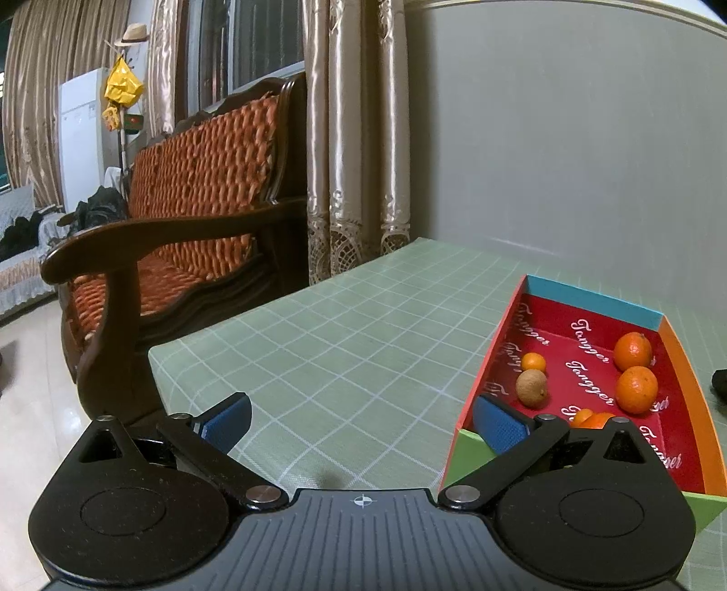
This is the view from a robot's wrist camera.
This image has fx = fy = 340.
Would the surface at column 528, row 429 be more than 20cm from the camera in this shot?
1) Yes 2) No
2) No
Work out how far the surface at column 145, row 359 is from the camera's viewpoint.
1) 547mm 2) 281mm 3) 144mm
1) 547mm
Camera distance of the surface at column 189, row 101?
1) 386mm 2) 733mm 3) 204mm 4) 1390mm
4) 1390mm
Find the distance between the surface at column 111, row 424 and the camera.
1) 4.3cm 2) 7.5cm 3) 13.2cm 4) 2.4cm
2) 7.5cm
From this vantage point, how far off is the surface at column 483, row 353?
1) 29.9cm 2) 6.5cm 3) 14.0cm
1) 29.9cm
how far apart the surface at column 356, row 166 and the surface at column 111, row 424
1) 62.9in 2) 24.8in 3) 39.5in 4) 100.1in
2) 24.8in
